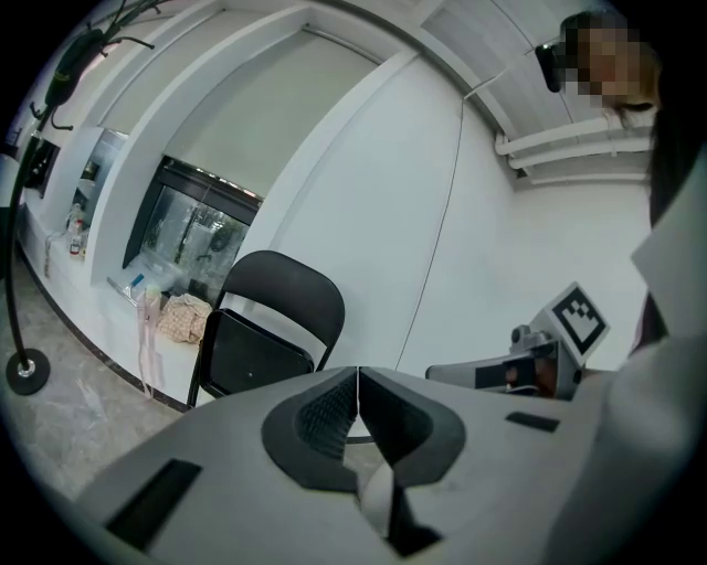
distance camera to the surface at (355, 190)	65.8 cm
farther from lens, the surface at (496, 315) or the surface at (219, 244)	The surface at (496, 315)
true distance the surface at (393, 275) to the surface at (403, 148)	65.9 cm
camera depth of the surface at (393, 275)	78.6 cm
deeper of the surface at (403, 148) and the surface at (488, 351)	The surface at (488, 351)
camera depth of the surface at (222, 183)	64.9 cm
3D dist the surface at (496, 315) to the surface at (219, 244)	207.3 cm
